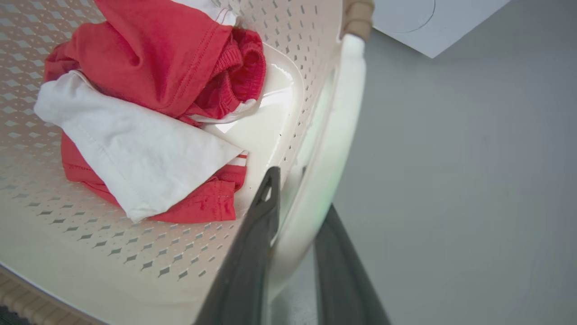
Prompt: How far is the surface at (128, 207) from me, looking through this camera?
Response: about 21 cm

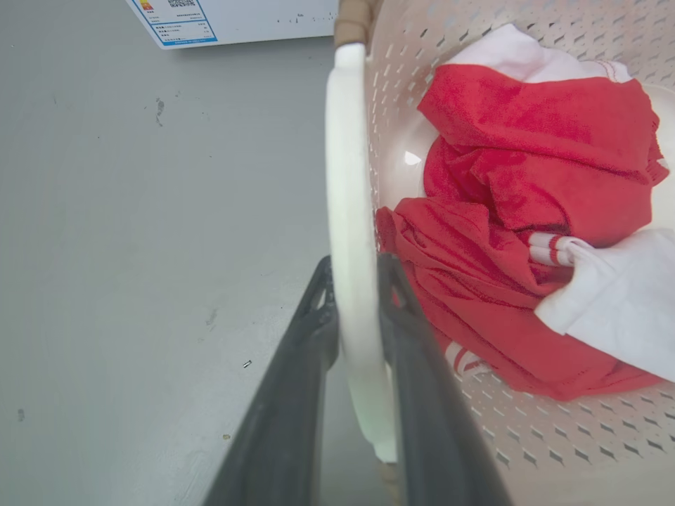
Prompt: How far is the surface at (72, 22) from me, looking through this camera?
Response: about 53 cm

